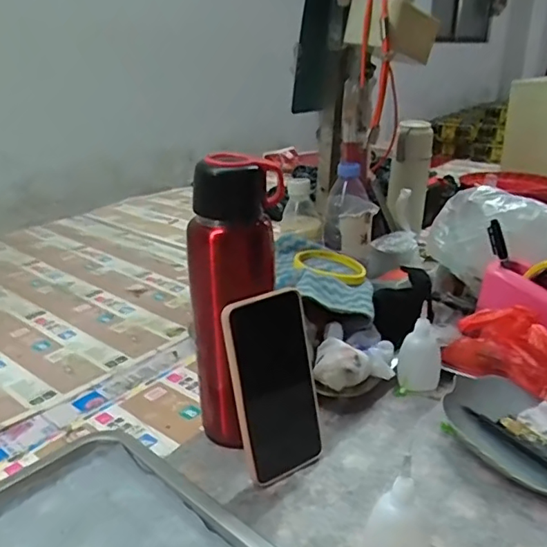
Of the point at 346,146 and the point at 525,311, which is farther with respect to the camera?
the point at 346,146

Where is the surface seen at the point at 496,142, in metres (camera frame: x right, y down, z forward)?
(0.680, -0.398, 1.672)

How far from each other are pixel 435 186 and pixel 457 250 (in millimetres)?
563

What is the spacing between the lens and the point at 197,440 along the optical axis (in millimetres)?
532

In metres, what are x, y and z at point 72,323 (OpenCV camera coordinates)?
(-0.277, 0.069, 0.757)

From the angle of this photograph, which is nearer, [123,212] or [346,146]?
[346,146]

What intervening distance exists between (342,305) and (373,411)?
117 millimetres

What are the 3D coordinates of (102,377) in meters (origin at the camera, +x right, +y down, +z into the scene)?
(-0.199, 0.121, 0.638)

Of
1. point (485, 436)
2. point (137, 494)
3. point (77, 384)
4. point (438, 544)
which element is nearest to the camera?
point (438, 544)

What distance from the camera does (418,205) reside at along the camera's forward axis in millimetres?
1035

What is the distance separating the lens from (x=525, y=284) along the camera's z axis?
62.2 centimetres

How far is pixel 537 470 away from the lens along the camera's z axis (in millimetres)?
472

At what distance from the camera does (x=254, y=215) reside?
469 mm

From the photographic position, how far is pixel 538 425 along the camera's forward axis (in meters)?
0.522

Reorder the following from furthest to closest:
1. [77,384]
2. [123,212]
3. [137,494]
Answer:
1. [123,212]
2. [77,384]
3. [137,494]

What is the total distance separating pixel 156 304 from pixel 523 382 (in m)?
0.503

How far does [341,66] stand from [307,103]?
0.076 m

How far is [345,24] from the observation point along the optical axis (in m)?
0.778

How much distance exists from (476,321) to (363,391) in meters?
0.139

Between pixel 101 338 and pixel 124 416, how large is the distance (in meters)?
0.181

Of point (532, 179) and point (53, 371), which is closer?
point (53, 371)

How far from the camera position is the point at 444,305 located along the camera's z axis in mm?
638

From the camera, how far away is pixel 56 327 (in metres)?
0.744
